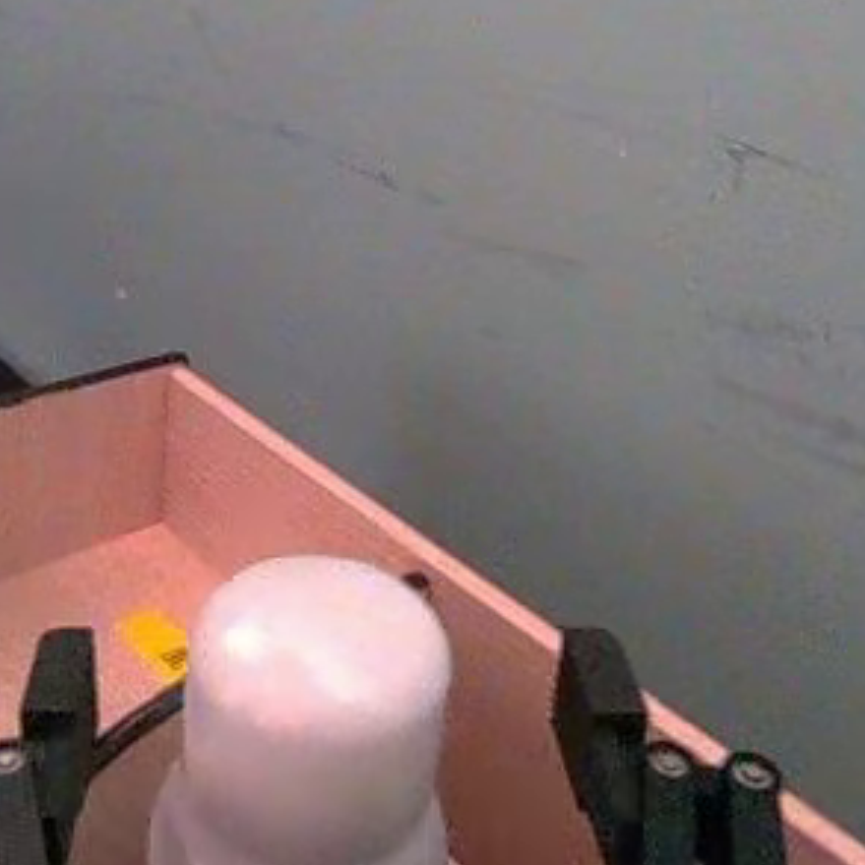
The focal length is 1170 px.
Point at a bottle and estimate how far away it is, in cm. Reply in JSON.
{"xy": [296, 798], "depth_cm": 14.4}
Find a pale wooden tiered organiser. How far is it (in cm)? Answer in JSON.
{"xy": [98, 503], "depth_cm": 34.0}
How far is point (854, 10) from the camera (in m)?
0.255
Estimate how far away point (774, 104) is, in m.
0.274
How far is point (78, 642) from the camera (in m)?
0.155
